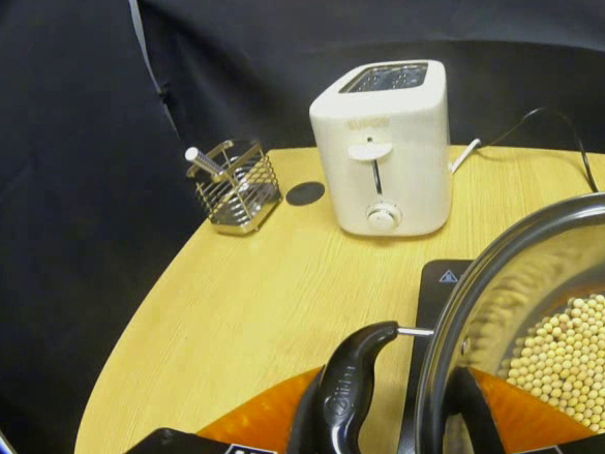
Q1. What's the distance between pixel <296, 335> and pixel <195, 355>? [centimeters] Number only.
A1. 9.8

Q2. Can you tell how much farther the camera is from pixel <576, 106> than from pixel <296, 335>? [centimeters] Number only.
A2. 12.0

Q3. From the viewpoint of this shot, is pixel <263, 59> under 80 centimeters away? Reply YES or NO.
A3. YES

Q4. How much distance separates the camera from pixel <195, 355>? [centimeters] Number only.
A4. 26.8

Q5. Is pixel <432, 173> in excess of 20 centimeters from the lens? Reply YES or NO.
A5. YES

